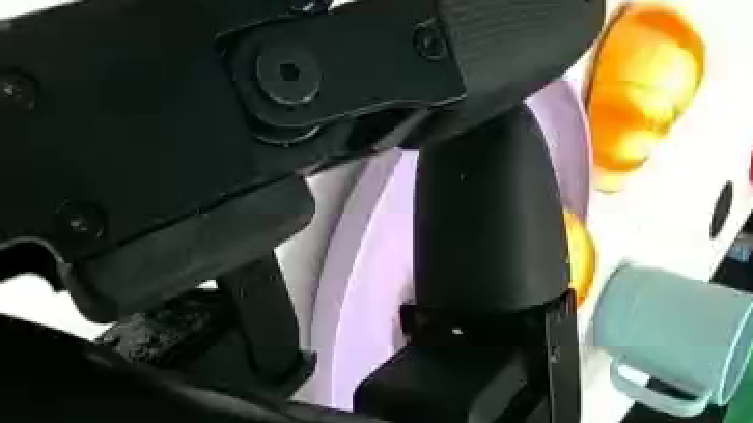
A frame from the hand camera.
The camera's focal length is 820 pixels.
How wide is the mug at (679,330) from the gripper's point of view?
around 115 mm
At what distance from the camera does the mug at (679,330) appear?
around 533 mm
